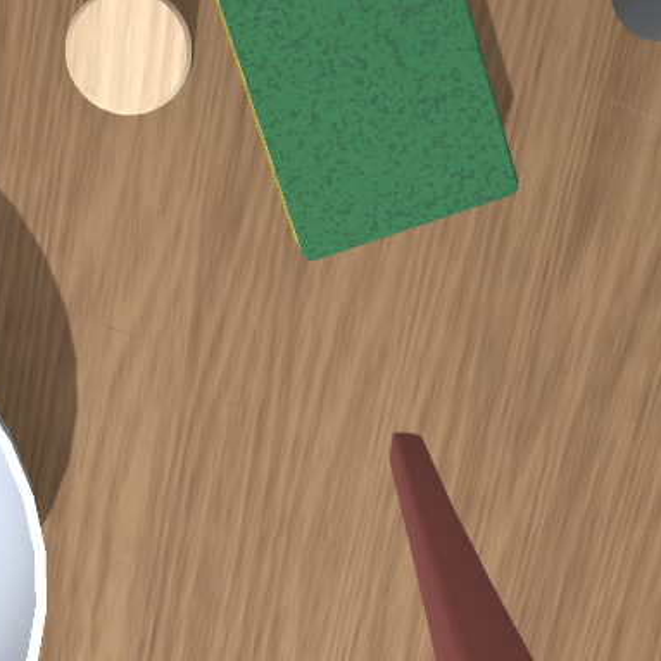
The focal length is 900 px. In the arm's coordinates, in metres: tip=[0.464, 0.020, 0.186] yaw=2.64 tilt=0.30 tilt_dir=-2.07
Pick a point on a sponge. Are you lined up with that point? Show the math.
Sponge: at (359, 54)
Going straight down, the gripper lands at: (159, 270)
Error right in the picture ~ 0.056 m
Error up in the picture ~ 0.067 m
Picture right, in the arm's axes = (cos(yaw), sin(yaw)) = (cos(2.64), sin(2.64)) = (-0.877, 0.481)
Picture up, in the arm's axes = (-sin(yaw), cos(yaw)) = (-0.481, -0.877)
Move = error right * picture right + error up * picture up = 0.056 * (-0.877, 0.481) + 0.067 * (-0.481, -0.877) = (-0.081, -0.032) m
Target = tip + move = (0.464, 0.020) + (-0.081, -0.032) = (0.383, -0.012) m
Length of the move = sqrt((-0.081)**2 + (-0.032)**2) = 0.087 m
Lined up (within 0.02 m)? 0.087 >= 0.02, so no
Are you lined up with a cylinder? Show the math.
Cylinder: at (128, 50)
Going straight down, the gripper lands at: (159, 270)
Error right in the picture ~ -0.007 m
Error up in the picture ~ 0.067 m
Picture right, in the arm's axes = (cos(yaw), sin(yaw)) = (cos(2.64), sin(2.64)) = (-0.877, 0.481)
Picture up, in the arm's axes = (-sin(yaw), cos(yaw)) = (-0.481, -0.877)
Move = error right * picture right + error up * picture up = -0.007 * (-0.877, 0.481) + 0.067 * (-0.481, -0.877) = (-0.026, -0.062) m
Target = tip + move = (0.464, 0.020) + (-0.026, -0.062) = (0.438, -0.042) m
Length of the move = sqrt((-0.026)**2 + (-0.062)**2) = 0.067 m
Lined up (within 0.02 m)? 0.067 >= 0.02, so no
